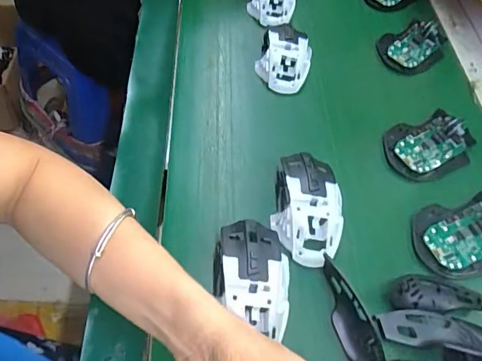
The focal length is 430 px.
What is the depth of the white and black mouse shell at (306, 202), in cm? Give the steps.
Opposite edges: (315, 158), (300, 265)
Real span ~ 10.8 cm
Span in pixels = sqrt((315 - 300)**2 + (265 - 158)**2) = 108 px
Distance = focal length * real span / span in pixels = 430 * 10.8 / 108 = 43.0 cm
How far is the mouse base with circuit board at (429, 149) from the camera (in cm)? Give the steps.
Opposite edges: (386, 162), (470, 132)
Real span ~ 10.3 cm
Span in pixels = sqrt((470 - 386)**2 + (162 - 132)**2) = 89 px
Distance = focal length * real span / span in pixels = 430 * 10.3 / 89 = 49.8 cm
